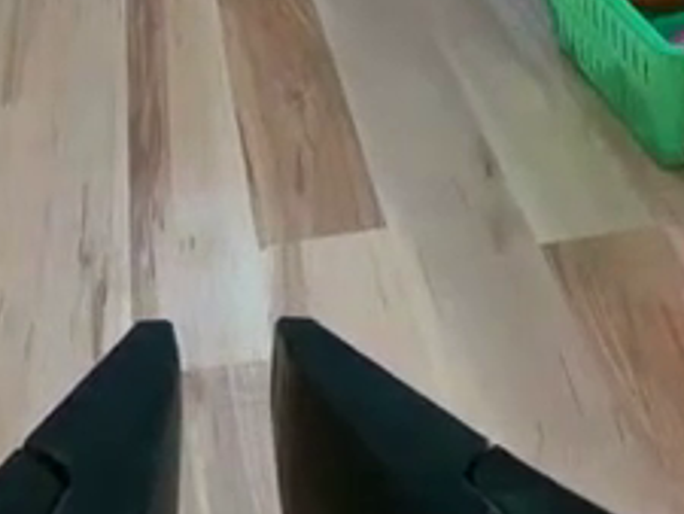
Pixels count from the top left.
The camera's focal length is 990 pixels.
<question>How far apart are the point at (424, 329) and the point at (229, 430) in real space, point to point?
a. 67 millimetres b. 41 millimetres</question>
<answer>a</answer>
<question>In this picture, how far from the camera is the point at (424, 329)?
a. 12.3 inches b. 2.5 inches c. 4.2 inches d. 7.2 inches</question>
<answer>a</answer>
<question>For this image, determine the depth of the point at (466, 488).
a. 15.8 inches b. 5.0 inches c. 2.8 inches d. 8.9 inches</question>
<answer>c</answer>
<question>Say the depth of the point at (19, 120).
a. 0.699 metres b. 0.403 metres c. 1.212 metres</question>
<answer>b</answer>
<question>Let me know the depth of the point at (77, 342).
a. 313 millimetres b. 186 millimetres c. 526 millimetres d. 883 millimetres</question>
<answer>a</answer>
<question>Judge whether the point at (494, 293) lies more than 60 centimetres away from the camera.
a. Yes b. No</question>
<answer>b</answer>
